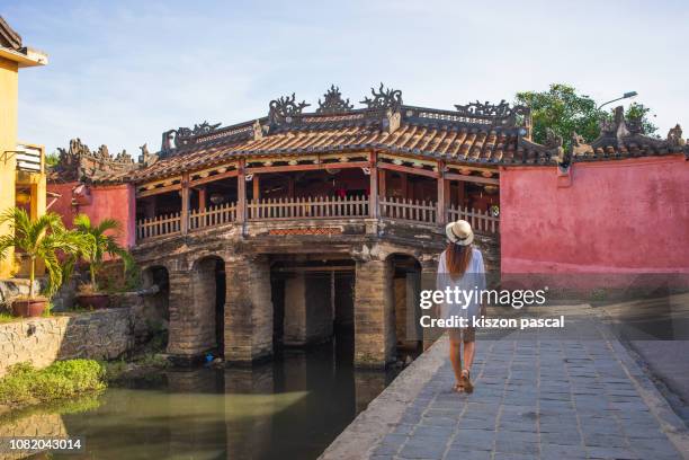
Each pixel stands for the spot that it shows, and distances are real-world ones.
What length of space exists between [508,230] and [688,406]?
957 centimetres

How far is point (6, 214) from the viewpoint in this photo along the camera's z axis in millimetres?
14867

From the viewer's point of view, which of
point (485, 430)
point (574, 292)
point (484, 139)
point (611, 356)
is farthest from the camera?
point (484, 139)

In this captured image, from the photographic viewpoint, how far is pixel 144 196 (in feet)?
64.3

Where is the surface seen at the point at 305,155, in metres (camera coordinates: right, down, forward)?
(-1.02, -1.96, 16.22)

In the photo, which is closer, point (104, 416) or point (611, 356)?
point (611, 356)

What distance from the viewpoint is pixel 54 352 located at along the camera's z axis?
14.5 m

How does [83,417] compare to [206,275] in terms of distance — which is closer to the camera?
[83,417]

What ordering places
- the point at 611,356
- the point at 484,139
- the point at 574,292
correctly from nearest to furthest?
the point at 611,356 < the point at 574,292 < the point at 484,139

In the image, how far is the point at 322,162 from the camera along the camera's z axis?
16.4m

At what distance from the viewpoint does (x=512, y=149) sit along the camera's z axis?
15.9 metres

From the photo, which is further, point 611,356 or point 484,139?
point 484,139

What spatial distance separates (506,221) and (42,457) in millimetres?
10860

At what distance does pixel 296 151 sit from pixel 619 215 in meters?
7.97

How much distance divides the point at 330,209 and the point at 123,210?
6366 millimetres

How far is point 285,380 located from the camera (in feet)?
51.2

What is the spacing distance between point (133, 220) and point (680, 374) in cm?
1592

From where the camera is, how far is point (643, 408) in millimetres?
5430

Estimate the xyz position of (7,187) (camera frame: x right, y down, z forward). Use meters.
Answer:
(-9.06, -1.13, 16.61)

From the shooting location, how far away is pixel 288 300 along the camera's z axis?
20344mm

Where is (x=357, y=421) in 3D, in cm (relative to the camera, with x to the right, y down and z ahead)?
(11, 163, 527)

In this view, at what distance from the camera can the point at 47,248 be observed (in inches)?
580

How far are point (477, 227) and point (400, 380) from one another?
32.9 ft
